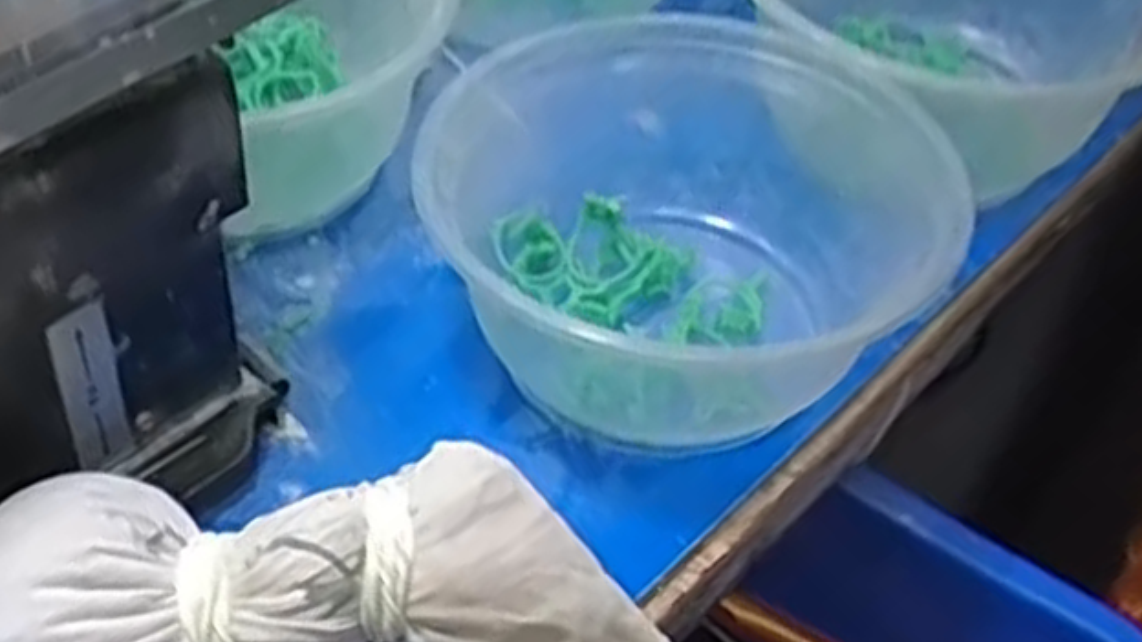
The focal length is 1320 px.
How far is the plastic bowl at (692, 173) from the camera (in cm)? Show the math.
Opposite edges: (415, 208), (977, 212)
Actual span ≈ 15.2 cm
Span in the image = √((977 − 415)² + (212 − 208)²) = 562 px
Distance = focal length × actual span / span in the image = 1320 × 15.2 / 562 = 35.7 cm
